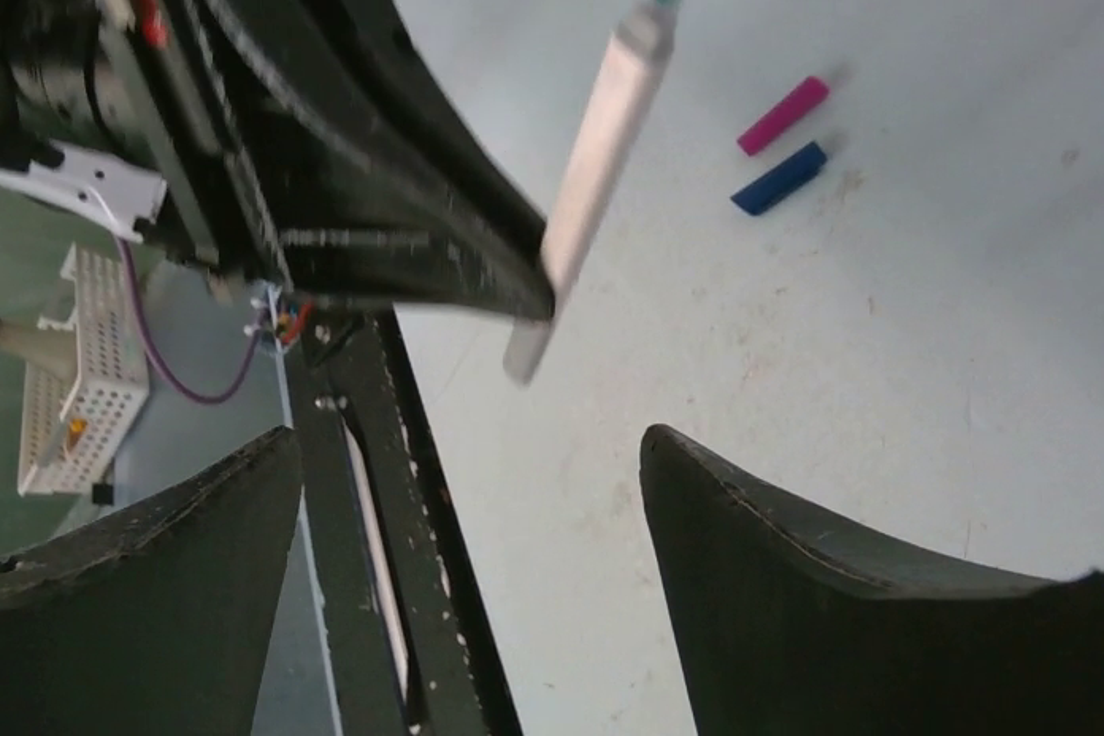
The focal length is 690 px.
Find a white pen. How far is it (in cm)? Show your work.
Position in the image: (595, 151)
Edges: (566, 167), (616, 184)
Apparent size = √((616 - 566)² + (184 - 167)²) = 53 px
Actual size ≈ 1.2 cm
Depth = focal length × actual size / apparent size = 690 × 1.2 / 53 = 15.6 cm
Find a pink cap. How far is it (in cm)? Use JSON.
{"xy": [781, 116], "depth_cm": 30.7}
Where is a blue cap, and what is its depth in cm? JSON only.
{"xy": [778, 180], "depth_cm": 30.0}
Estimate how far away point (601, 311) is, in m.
0.366
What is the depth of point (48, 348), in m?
0.822
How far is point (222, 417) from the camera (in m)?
0.664
